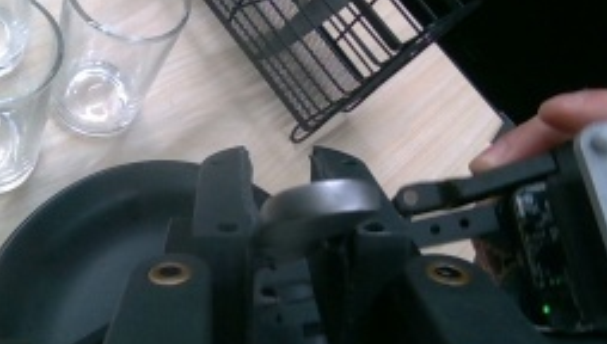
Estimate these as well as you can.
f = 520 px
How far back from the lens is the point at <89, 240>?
Approximately 27.3 centimetres
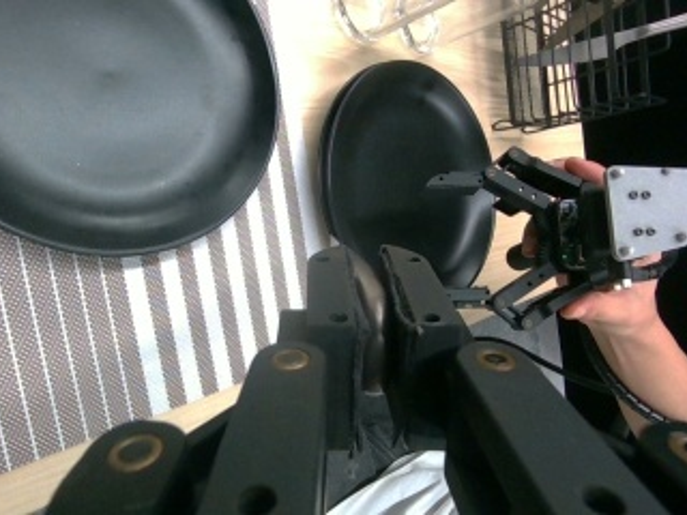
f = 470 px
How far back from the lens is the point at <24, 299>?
Approximately 24.1 centimetres
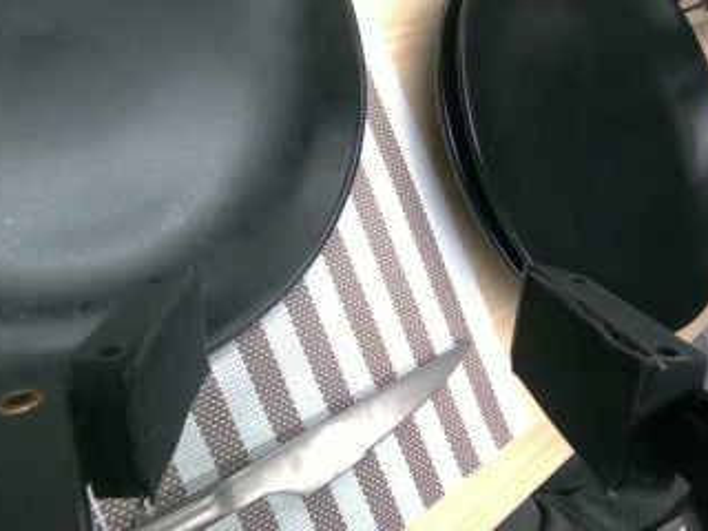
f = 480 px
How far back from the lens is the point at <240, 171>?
Approximately 16.4 centimetres
